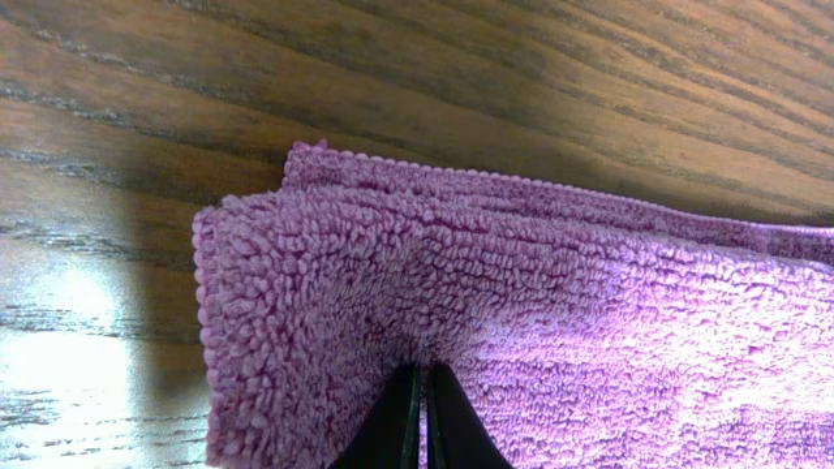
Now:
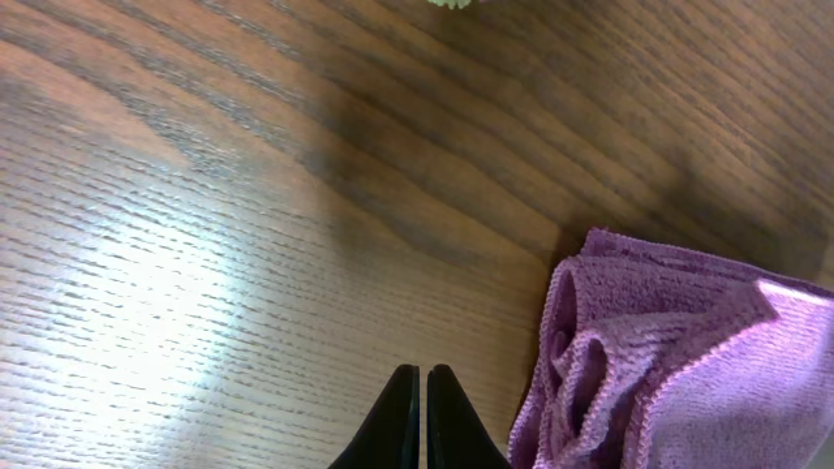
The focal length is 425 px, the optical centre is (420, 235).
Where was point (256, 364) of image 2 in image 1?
out of view
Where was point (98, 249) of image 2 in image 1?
out of view
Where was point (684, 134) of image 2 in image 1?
[467, 44]
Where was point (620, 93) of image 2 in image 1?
out of view
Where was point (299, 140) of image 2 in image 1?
out of view
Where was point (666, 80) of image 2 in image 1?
out of view
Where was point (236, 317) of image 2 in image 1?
out of view
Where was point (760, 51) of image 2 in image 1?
out of view
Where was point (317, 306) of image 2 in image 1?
out of view
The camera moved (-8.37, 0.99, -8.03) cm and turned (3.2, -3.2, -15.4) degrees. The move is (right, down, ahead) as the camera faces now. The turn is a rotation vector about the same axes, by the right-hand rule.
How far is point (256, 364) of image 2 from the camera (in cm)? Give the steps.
In image 1: out of view, so can't triangulate
Depth by eye ≈ 15.4 cm
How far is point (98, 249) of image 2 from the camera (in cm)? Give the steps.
In image 1: out of view, so can't triangulate
Depth by eye ≈ 13.1 cm
